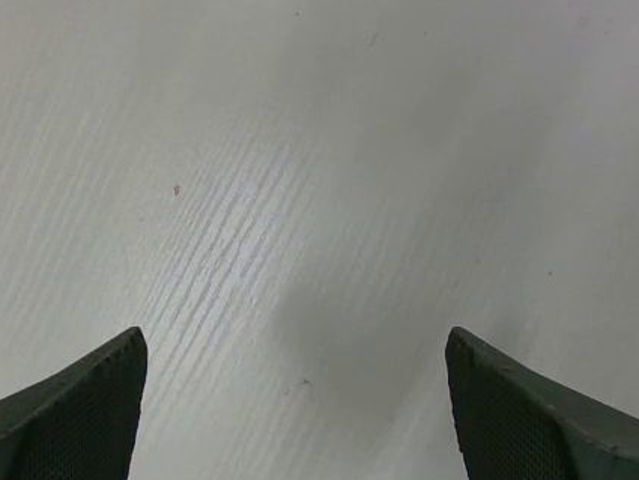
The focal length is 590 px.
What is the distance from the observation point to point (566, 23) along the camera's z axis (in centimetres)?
19.3

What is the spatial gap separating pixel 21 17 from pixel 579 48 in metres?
0.202

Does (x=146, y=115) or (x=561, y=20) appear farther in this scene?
(x=146, y=115)

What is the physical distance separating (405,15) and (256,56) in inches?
2.08

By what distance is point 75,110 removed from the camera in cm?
22.0

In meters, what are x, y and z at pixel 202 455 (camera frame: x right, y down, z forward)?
(-0.043, 0.078, 0.210)

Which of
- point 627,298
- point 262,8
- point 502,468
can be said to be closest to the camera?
point 502,468

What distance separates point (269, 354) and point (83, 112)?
0.114m

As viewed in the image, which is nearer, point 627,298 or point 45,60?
point 627,298

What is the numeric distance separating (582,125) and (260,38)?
0.112 metres

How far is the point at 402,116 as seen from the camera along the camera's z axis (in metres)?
0.201

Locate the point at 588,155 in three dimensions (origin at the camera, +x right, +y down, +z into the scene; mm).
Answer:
(86, -27, 191)

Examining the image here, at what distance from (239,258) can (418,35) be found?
97 mm

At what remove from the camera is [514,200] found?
0.638ft

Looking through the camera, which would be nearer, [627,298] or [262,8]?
[627,298]

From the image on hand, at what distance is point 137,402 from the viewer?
13.9 cm

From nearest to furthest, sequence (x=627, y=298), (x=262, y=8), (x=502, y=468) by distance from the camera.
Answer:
1. (x=502, y=468)
2. (x=627, y=298)
3. (x=262, y=8)

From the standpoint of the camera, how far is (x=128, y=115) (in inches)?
8.52

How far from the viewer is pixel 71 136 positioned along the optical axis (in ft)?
0.721

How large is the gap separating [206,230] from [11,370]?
97 millimetres

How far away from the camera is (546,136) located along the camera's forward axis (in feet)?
0.634

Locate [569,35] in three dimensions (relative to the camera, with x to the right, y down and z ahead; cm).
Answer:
(8.0, -6.6, 19.3)

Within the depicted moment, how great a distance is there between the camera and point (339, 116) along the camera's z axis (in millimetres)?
204
